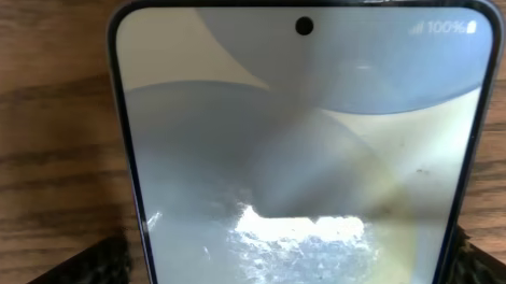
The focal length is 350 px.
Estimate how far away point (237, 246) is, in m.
0.09
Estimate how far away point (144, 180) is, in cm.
8.3
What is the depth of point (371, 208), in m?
0.09
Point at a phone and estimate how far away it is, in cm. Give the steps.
Pixel: (301, 99)
Edges: (128, 159), (472, 159)
Apparent size = 472 - 128 = 344 px
Physical size: about 8.0 cm
Distance = focal length * physical size / apparent size = 350 * 8.0 / 344 = 8.1 cm
